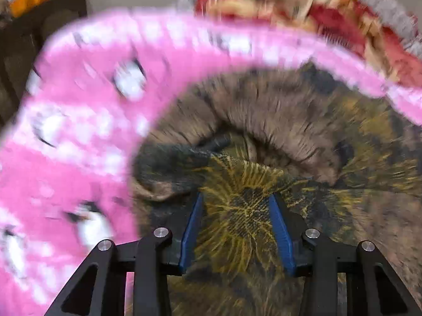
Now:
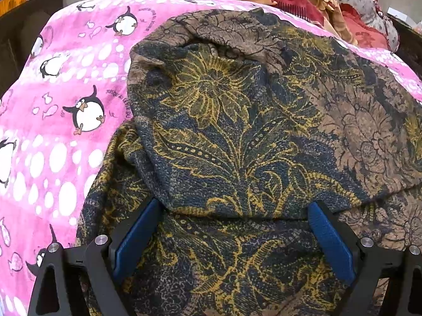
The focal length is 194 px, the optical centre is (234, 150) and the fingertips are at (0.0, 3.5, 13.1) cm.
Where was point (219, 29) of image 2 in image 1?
[259, 108]
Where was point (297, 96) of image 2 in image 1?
[343, 225]
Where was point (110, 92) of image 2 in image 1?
[117, 201]
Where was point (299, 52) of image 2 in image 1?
[356, 145]
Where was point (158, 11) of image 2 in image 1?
[175, 64]
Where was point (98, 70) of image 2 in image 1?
[99, 155]
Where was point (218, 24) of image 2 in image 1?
[257, 98]
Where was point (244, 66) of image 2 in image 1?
[295, 183]
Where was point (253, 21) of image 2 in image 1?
[304, 89]
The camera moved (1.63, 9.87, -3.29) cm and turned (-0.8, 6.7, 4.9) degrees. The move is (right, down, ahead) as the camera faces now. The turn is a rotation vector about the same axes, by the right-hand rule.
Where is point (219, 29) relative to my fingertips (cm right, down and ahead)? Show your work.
Same point in image 1: (259, 108)
Lens distortion: too large to triangulate
Depth ≈ 18.4 cm
Right of the camera ≈ -1.6 cm
Down from the camera ≈ -13.4 cm
Offset = (right, down, depth) − fingertips = (-1.6, -13.4, 18.4) − (0.0, 3.5, 13.1) = (-1.6, -16.9, 5.3) cm
Is that point where the fingertips would close? no
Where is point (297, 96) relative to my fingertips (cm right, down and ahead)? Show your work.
Same point in image 1: (343, 225)
Lens distortion: too large to triangulate
Depth ≈ 16.2 cm
Right of the camera ≈ 5.6 cm
Down from the camera ≈ -4.8 cm
Offset = (right, down, depth) − fingertips = (5.6, -4.8, 16.2) − (0.0, 3.5, 13.1) = (5.6, -8.3, 3.1) cm
Is that point where the fingertips would close? no
